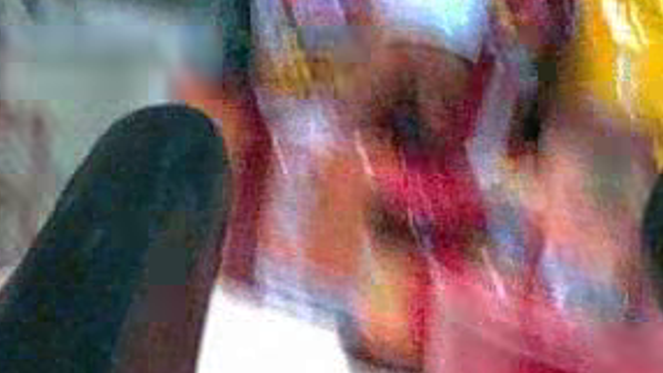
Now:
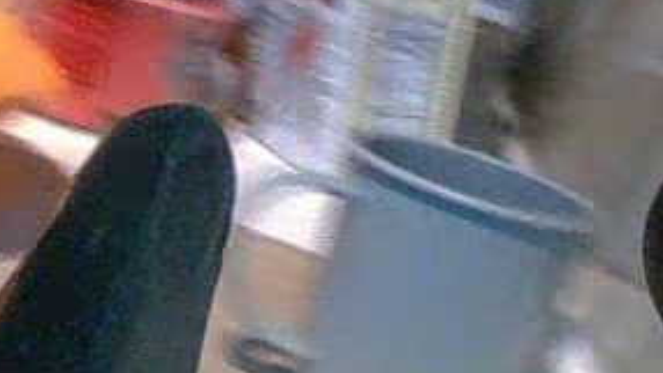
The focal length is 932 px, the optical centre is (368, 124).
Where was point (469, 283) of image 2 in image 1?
out of view
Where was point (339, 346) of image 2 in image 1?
out of view
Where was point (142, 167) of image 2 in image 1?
on the gripper
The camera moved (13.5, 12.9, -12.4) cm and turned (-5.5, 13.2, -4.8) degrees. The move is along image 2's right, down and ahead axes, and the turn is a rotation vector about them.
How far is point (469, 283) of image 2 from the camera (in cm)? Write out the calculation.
Same point in image 1: out of view, so can't triangulate
Estimated depth ≈ 26.6 cm
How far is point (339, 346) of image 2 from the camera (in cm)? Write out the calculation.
Same point in image 1: out of view, so can't triangulate
Estimated depth ≈ 28.3 cm
